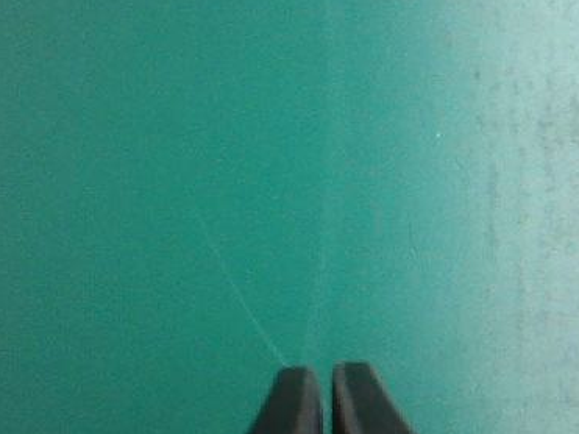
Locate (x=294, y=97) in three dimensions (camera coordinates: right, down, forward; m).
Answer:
(0.002, -0.052, 0.334)

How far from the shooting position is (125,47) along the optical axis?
0.362 m

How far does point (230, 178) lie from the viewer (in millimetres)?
328

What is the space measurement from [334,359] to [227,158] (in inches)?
3.89

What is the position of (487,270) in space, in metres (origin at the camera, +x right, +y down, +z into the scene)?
(0.075, 0.021, 0.292)

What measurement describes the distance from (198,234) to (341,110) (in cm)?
8.0

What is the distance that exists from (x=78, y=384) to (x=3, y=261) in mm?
67

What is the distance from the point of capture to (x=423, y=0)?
335 millimetres

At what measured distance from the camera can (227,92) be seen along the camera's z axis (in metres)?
0.342

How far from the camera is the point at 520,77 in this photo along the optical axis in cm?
31.4

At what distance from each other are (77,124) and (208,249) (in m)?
0.090

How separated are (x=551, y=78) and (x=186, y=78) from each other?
0.515ft

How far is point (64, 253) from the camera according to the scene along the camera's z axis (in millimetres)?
333

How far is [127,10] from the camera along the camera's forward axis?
368 millimetres

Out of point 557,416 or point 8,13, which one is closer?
point 557,416

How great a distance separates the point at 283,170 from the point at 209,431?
109 mm

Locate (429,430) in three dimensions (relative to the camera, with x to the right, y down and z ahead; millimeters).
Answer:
(51, 77, 277)

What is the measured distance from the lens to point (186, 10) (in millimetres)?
361

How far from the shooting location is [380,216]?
308mm
